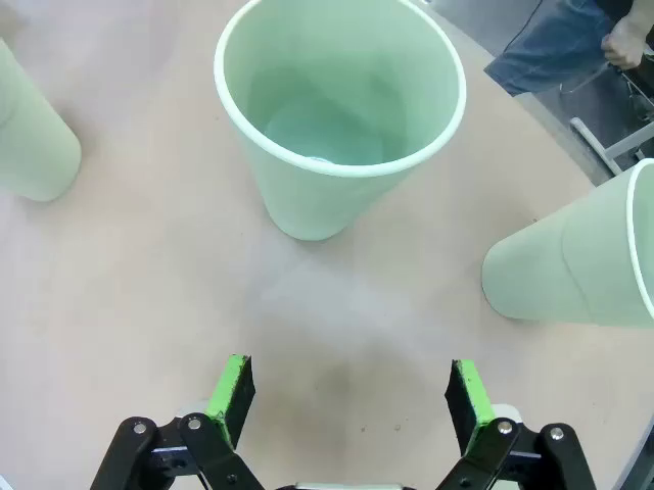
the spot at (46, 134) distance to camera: 190 mm
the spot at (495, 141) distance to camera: 263 mm
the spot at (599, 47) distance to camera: 628 mm
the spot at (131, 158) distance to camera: 270 mm
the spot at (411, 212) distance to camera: 256 mm
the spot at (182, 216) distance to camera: 261 mm
